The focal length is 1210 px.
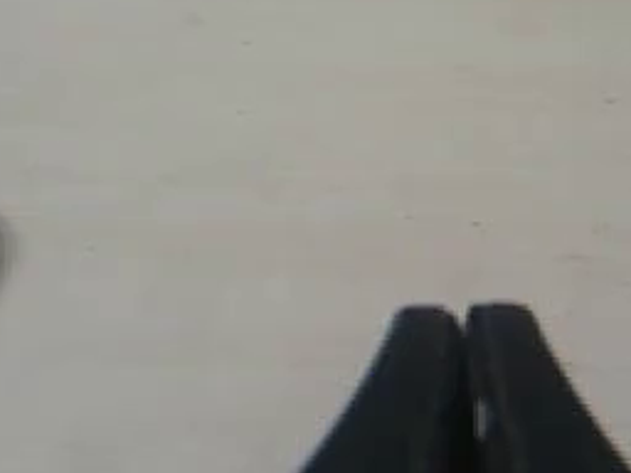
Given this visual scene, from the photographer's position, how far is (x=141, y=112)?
1.500 ft

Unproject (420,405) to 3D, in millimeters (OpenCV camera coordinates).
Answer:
(8, 13, 97)

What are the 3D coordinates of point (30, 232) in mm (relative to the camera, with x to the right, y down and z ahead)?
(-92, -2, 416)

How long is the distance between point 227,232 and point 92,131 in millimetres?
81

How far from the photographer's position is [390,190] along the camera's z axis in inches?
15.97

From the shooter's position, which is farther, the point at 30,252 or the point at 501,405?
the point at 30,252

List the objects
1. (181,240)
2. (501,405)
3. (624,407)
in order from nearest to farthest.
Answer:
(501,405)
(624,407)
(181,240)

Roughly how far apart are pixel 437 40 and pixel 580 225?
11.8 centimetres

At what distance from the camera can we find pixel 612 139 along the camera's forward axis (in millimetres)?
409

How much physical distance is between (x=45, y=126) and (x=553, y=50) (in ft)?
0.622

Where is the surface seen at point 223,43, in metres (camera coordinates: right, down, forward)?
(-0.037, -0.077, 0.485)

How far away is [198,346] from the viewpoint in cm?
36.8

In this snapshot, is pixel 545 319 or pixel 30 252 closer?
pixel 545 319

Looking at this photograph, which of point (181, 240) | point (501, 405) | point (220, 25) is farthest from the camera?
point (220, 25)

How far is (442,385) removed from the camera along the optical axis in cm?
10.0

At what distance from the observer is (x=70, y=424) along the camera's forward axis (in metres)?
0.354

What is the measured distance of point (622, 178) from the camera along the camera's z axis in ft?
1.293

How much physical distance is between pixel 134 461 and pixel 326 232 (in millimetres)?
94

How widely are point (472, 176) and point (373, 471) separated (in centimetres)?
32.2

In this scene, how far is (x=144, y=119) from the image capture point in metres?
0.455

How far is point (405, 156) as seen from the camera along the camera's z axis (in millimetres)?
417

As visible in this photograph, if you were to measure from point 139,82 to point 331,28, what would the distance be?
7.7 cm

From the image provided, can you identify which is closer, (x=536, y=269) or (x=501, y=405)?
(x=501, y=405)
